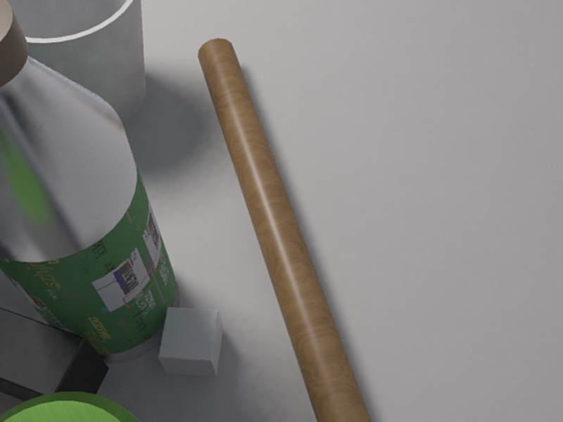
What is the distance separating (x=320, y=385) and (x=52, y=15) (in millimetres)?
280

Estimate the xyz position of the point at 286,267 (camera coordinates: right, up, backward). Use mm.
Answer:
(3, -30, -331)

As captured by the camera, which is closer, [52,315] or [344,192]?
[52,315]

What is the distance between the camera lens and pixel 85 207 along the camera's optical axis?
21.5 cm

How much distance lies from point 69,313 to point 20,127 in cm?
10.4

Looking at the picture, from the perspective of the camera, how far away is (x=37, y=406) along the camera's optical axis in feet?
0.654

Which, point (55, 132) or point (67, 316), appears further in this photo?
point (67, 316)

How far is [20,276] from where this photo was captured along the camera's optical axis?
241 millimetres

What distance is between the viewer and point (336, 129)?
40.9cm

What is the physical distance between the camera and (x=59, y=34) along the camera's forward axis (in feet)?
1.349

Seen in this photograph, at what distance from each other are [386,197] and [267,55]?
0.138 meters

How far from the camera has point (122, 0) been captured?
390mm

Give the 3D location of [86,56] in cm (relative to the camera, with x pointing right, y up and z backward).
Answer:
(-10.5, 8.3, -34.2)

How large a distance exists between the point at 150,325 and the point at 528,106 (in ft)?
0.916

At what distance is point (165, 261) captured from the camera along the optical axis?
30.4cm

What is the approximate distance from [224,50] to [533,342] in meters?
0.254

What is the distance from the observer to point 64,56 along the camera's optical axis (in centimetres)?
33.6

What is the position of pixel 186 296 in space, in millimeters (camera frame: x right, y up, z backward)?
(-52, -47, -350)

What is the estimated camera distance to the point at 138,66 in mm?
388

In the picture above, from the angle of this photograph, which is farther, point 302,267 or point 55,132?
point 302,267

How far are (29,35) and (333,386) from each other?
10.94 inches

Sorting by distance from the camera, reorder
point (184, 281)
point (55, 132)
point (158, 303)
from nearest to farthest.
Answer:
point (55, 132)
point (158, 303)
point (184, 281)

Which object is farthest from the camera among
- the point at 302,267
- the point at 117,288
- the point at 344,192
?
the point at 344,192
